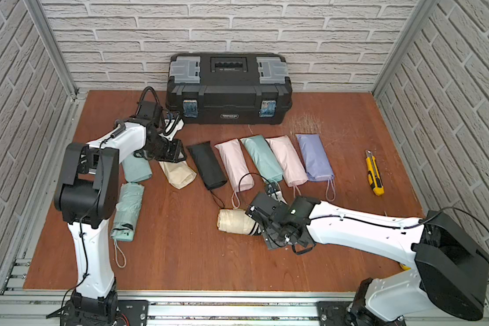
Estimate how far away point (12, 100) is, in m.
0.89
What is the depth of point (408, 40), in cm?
104.6
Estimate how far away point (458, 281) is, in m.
0.43
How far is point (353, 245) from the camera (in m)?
0.54
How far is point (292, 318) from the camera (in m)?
0.77
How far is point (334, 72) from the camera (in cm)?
121.3
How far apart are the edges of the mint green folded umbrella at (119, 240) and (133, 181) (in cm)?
16.4
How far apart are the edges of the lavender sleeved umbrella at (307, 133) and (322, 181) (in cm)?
17.2
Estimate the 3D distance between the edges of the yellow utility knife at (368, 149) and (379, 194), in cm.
15.4
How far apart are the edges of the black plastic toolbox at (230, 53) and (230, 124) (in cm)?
23.8
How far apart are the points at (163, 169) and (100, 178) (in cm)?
45.2
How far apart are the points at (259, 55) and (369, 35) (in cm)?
38.4
